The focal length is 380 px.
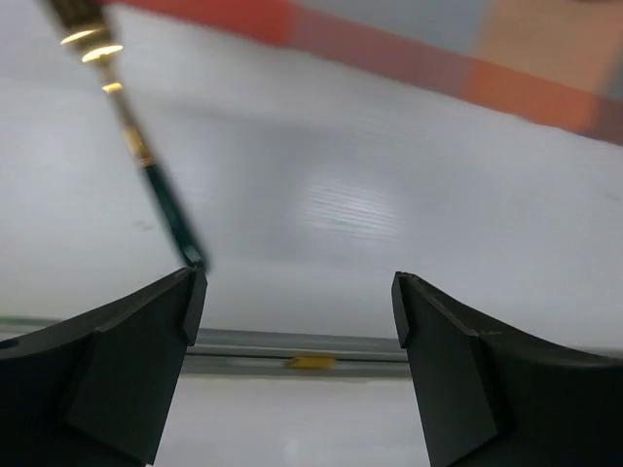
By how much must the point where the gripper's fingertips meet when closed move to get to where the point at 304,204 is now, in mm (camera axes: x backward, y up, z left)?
(-107, 38, -1)

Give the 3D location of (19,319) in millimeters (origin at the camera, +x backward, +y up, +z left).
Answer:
(-257, -56, 198)

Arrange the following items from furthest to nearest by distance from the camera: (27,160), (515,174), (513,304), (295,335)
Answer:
1. (513,304)
2. (295,335)
3. (515,174)
4. (27,160)

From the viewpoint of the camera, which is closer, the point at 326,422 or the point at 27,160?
the point at 27,160

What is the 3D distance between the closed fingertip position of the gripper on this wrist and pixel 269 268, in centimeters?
12.9

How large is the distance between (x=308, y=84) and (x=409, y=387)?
30.3 cm

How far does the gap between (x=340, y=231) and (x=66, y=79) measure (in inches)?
7.15

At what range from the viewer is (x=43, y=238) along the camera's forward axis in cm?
23.2

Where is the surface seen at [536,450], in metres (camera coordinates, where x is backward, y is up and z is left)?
(-0.063, -0.036, -0.038)

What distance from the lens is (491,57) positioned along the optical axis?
22.6cm

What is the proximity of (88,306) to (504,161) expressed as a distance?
31.2 cm

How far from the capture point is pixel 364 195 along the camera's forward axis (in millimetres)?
261

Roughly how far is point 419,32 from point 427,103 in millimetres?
43

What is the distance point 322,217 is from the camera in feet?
0.865

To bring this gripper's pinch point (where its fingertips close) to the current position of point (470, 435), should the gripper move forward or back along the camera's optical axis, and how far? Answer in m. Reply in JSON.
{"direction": "back", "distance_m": 0.066}

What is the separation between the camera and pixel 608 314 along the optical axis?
40.0cm

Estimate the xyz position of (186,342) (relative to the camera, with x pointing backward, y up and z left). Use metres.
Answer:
(-0.143, -0.040, 0.047)

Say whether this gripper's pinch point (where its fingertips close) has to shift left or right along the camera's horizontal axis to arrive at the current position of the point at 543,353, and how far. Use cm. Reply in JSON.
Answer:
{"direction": "right", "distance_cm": 4.9}

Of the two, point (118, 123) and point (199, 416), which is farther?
point (199, 416)

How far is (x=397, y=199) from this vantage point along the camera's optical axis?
0.268 meters

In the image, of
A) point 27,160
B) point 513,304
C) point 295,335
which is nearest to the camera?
point 27,160

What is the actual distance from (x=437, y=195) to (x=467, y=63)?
87 mm

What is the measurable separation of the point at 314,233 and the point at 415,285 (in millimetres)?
145

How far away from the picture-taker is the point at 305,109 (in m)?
0.225

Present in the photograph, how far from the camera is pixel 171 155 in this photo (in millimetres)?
223

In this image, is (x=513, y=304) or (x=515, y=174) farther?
(x=513, y=304)

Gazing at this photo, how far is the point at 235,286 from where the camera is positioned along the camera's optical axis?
0.281 metres
